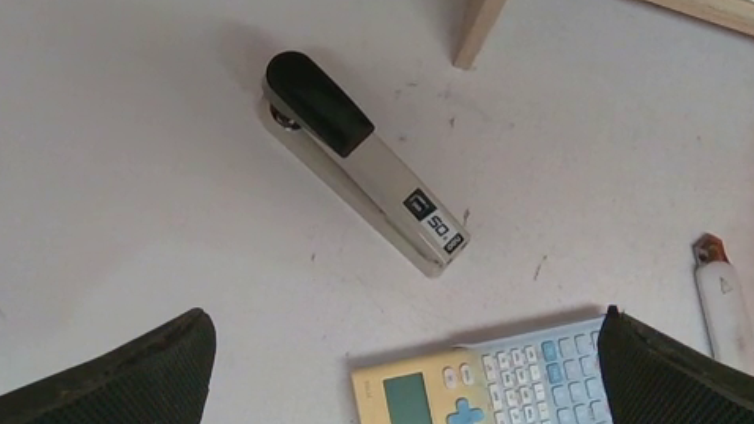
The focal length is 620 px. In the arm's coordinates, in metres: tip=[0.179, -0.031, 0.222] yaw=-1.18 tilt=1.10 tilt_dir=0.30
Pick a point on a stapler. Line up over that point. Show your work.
Stapler: at (308, 112)
Going straight down, the gripper lands at: (340, 358)
Gap right in the image: about -0.024 m
Gap up in the image: about 0.126 m
Image right, in the arm's axes = (cos(yaw), sin(yaw)) = (cos(-1.18), sin(-1.18)) = (0.381, -0.925)
Image up, in the arm's axes = (-sin(yaw), cos(yaw)) = (0.925, 0.381)
Move = gap right * image right + gap up * image up = -0.024 * (0.381, -0.925) + 0.126 * (0.925, 0.381) = (0.107, 0.070) m
New position = tip + move = (0.179, -0.031) + (0.107, 0.070) = (0.286, 0.039) m
Length of the move = sqrt(0.107^2 + 0.070^2) = 0.128 m
Lined up before the move (within 0.02 m)? 0.128 >= 0.02, so no
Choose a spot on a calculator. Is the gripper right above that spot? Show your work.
Calculator: at (491, 412)
Going straight down, the gripper lands at: (340, 358)
Gap right in the image: about 0.085 m
Gap up in the image: about -0.030 m
Image right, in the arm's axes = (cos(yaw), sin(yaw)) = (cos(-1.18), sin(-1.18)) = (0.381, -0.925)
Image up, in the arm's axes = (-sin(yaw), cos(yaw)) = (0.925, 0.381)
Move = gap right * image right + gap up * image up = 0.085 * (0.381, -0.925) + (-0.030) * (0.925, 0.381) = (0.005, -0.090) m
New position = tip + move = (0.179, -0.031) + (0.005, -0.090) = (0.184, -0.121) m
Length of the move = sqrt(0.005^2 + (-0.090)^2) = 0.090 m
Lined up (within 0.02 m)? 0.090 >= 0.02, so no
